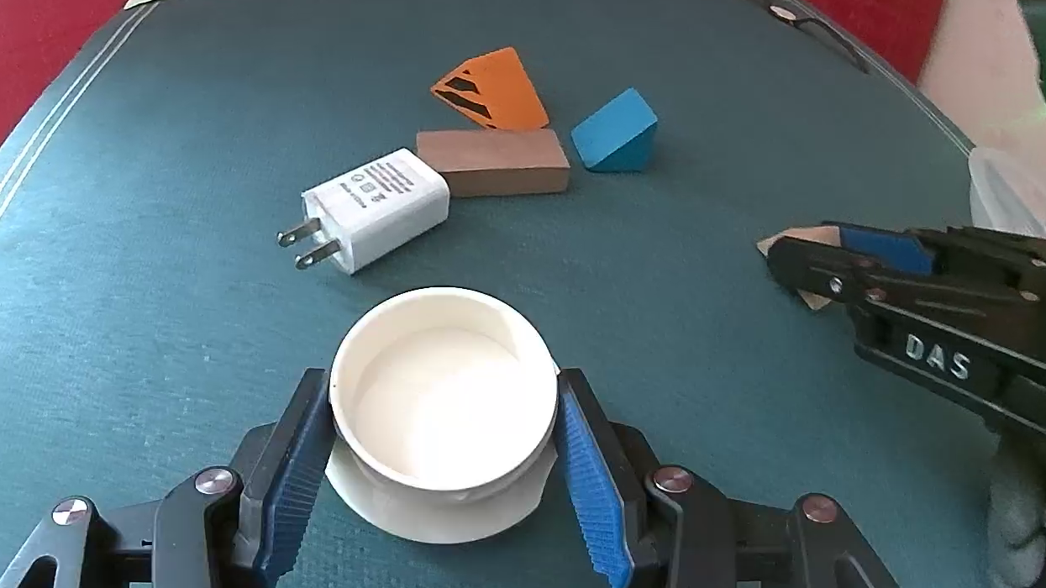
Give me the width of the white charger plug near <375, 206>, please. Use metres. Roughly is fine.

Around 0.03 metres, I'd say.

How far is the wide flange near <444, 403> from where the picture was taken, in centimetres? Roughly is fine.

Approximately 11 centimetres.

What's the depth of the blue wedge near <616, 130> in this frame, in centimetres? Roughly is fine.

The camera is 22 centimetres from the blue wedge near <616, 130>.

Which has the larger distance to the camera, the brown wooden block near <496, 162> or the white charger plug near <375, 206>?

It's the brown wooden block.

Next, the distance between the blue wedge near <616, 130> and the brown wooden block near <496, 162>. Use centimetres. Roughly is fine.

roughly 6 centimetres

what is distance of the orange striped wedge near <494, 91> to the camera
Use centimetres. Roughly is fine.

It's about 23 centimetres away.

